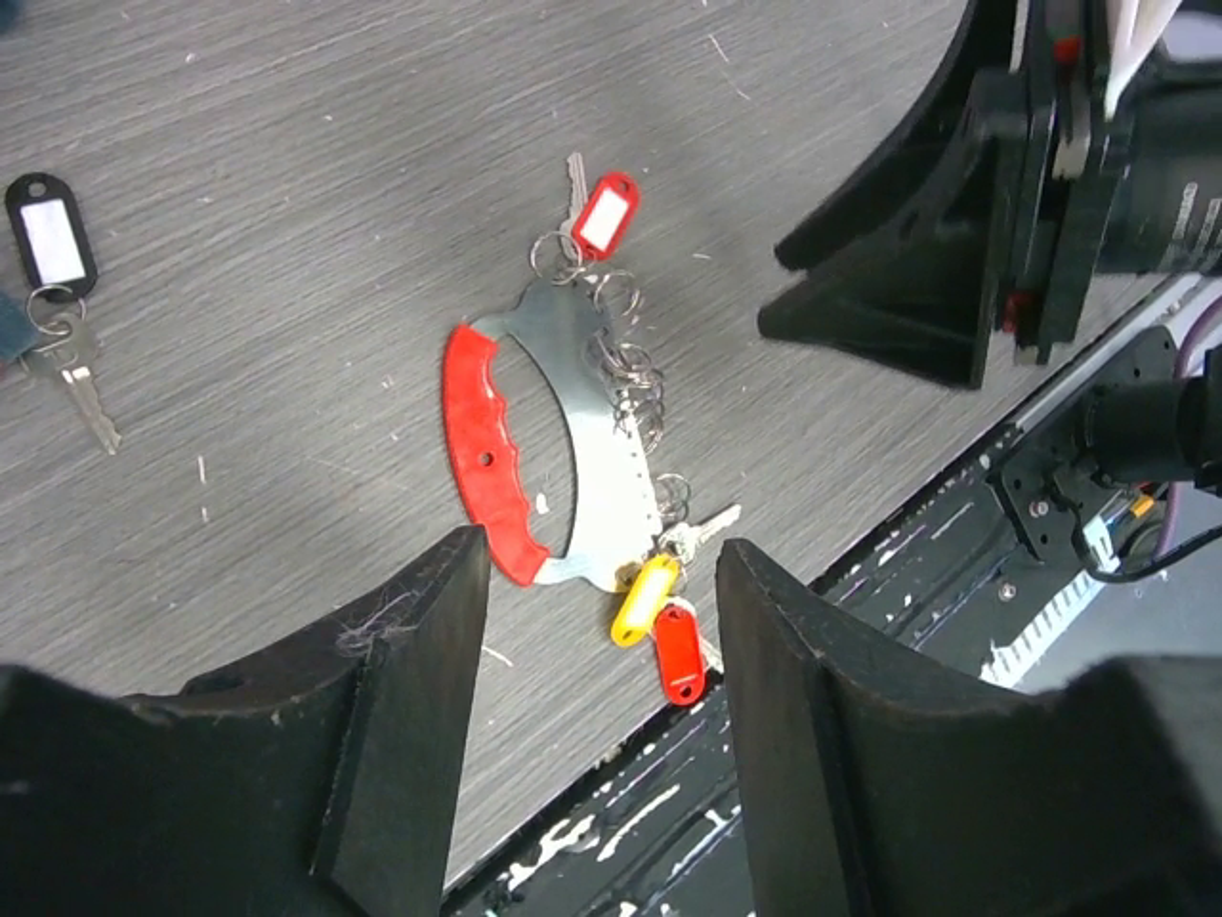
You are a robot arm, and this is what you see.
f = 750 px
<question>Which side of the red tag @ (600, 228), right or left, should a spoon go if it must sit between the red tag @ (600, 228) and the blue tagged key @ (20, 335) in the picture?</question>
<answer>left</answer>
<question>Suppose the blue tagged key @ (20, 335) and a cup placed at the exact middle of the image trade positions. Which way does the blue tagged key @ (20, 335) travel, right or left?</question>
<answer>right</answer>
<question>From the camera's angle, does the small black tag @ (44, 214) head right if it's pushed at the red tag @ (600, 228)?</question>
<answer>yes</answer>
